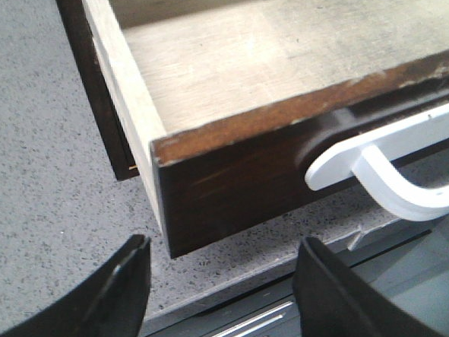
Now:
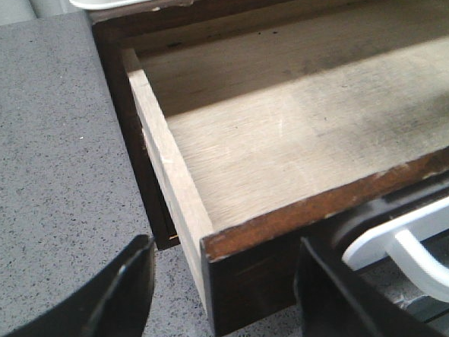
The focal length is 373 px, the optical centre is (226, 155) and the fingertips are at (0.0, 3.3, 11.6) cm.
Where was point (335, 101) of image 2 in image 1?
[309, 22]
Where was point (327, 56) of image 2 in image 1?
out of view
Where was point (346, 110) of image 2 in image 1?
[320, 33]
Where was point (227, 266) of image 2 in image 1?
[180, 174]
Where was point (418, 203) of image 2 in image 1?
[389, 119]
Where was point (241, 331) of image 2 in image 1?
[201, 257]
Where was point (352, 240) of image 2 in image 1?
[316, 156]
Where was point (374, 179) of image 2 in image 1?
[347, 86]
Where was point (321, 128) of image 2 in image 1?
[293, 50]
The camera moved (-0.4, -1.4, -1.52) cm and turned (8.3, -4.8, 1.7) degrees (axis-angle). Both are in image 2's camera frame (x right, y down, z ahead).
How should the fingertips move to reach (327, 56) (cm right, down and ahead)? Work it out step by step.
Match in image 1: out of view, so can't triangulate
Depth ≈ 31.3 cm
Right of the camera = (x - centre x) * depth / focal length = (327 - 226) * 31.3 / 373 = 8.5 cm
Down from the camera = (y - centre y) * depth / focal length = (56 - 155) * 31.3 / 373 = -8.3 cm
Offset = (right, down, depth) - fingertips = (8.5, -8.3, 31.3) - (0.0, 3.3, 11.6) = (8.5, -11.6, 19.7) cm
Would closing now pinch that exact spot? no
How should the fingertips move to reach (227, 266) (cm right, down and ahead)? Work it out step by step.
Match in image 1: (180, 174)
Lens distortion: small
Without the rotation = (180, 174) rotated by (-8.3, 4.8, -1.7) degrees = (212, 230)
Parallax in y = 230 - 266 = -36 px
Pixels from centre = 230 - 155 = 75 px
Depth = (focal length * move down - pixels from centre * move ahead) / parallax = (373 * (-1.4) - 75 * (-1.52)) / (-36) = (-522.2 - (-114)) / (-36) = -408.2 / (-36) = 11.3 cm
Right of the camera = (x - centre x) * depth / focal length = (227 - 226) * 11.3 / 373 = 0.0 cm
Down from the camera = (y - centre y) * depth / focal length = (266 - 155) * 11.3 / 373 = 3.4 cm
Offset = (right, down, depth) - fingertips = (0.0, 3.4, 11.3) - (0.0, 3.3, 11.6) = (0.0, 0.1, -0.3) cm
Would closing now pinch that exact spot? yes
